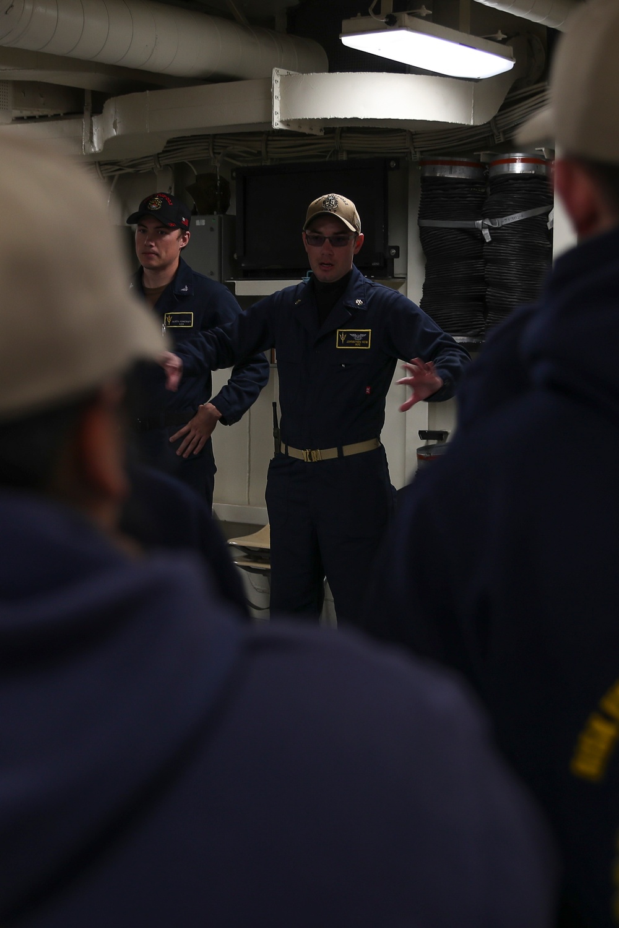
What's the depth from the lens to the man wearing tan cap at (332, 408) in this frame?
Approximately 4.1 meters.
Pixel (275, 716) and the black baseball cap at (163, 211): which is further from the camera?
The black baseball cap at (163, 211) lies farther out.
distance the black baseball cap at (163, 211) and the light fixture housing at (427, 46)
Somewhere around 1.0 meters.
